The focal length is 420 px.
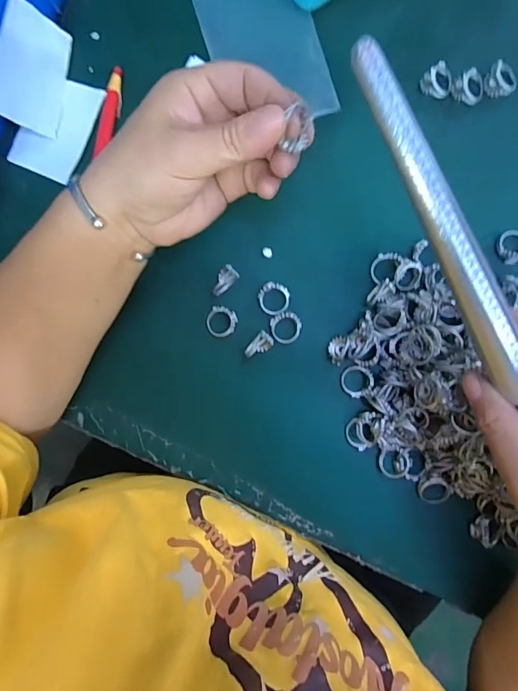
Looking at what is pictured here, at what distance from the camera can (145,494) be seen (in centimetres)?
23.1

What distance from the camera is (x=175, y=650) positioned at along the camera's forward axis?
0.530 ft

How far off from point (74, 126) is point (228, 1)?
14.6 cm

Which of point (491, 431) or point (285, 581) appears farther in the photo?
point (285, 581)

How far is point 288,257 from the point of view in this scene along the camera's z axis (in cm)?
31.0

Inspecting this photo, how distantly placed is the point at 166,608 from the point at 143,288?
0.650 ft

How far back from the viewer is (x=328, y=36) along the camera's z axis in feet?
1.008

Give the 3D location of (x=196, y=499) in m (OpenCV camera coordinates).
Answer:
(-0.036, 0.090, 0.247)

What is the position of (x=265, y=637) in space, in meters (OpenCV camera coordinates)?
(0.003, 0.144, 0.209)

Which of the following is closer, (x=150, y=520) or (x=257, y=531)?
(x=150, y=520)

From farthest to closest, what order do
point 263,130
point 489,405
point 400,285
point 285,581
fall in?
point 400,285, point 285,581, point 489,405, point 263,130

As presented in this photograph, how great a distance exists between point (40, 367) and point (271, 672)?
0.201m

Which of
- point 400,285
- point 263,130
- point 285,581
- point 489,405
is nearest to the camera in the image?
point 263,130

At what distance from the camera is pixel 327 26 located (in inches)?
12.11

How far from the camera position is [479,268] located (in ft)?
0.651

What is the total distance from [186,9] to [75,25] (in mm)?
83

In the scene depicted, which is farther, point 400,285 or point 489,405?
point 400,285

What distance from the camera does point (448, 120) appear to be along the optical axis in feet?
1.021

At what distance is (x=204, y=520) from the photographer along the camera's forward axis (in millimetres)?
235

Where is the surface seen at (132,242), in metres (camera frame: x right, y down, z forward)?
(-0.073, -0.059, 0.243)

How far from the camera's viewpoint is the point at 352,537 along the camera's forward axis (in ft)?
1.006

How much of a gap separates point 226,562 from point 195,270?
0.186m

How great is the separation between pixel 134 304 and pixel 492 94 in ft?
0.980
